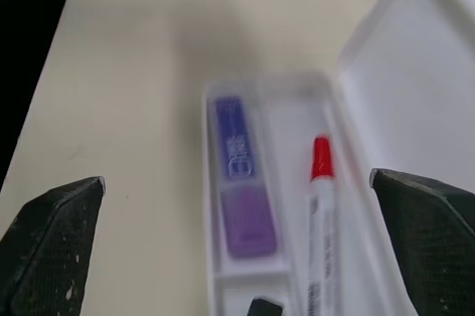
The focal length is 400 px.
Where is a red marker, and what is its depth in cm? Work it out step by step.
Position in the image: (323, 294)
Edge pixels: (309, 259), (337, 258)
Apparent size = sqrt((337 - 309)^2 + (259 - 258)^2) = 28 px
Actual size ≈ 1.3 cm
Distance from the camera = focal length * actual size / apparent size = 400 * 1.3 / 28 = 18.6 cm
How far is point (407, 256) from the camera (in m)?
0.085
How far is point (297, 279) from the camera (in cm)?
19.9
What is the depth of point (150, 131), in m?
0.268
